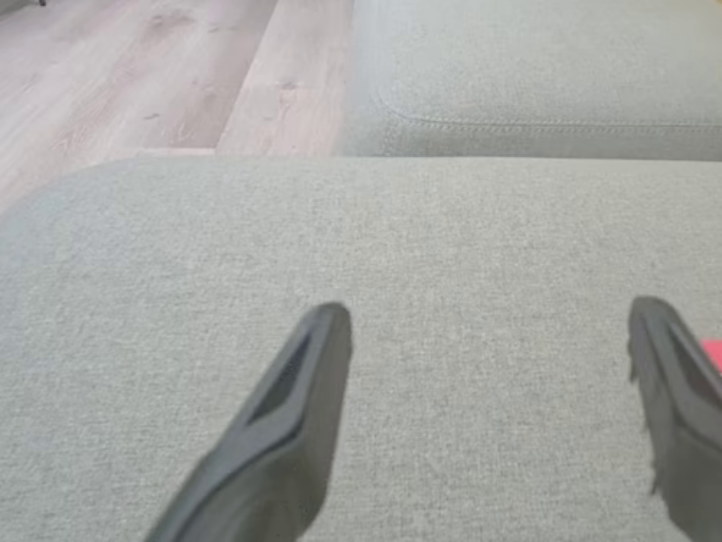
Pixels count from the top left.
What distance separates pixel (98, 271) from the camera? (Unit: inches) 15.7 inches
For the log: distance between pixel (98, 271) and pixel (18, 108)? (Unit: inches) 51.8 inches
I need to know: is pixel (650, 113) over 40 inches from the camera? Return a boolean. false
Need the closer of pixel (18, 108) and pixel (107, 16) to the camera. pixel (18, 108)
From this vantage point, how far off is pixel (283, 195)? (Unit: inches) 18.2 inches
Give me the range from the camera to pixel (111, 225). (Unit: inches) 17.5 inches
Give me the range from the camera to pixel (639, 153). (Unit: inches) 25.8 inches
